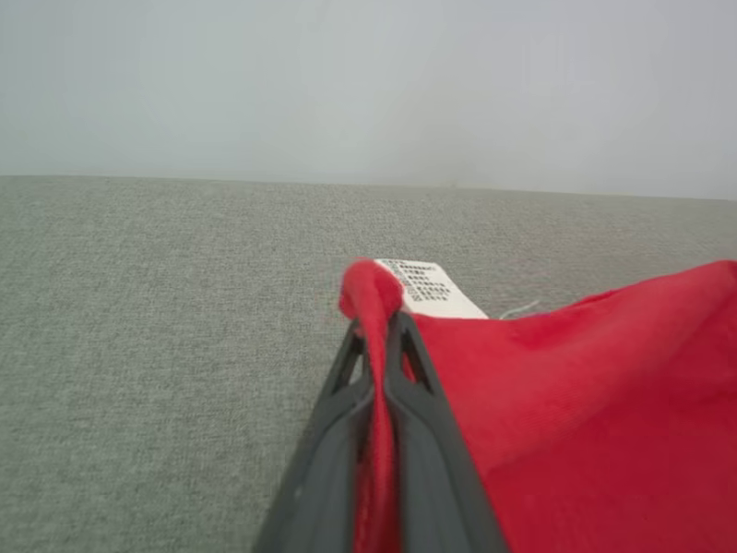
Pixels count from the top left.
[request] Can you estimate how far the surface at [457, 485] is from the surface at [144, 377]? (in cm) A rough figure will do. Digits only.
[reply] 13
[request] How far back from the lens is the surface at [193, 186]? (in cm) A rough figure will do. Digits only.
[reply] 29
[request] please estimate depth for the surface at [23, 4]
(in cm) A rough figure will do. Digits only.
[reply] 33
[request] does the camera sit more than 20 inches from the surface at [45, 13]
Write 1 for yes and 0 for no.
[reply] 0
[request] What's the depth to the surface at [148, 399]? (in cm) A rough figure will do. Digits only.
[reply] 14
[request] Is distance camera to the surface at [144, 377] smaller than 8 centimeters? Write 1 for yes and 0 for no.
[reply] 0
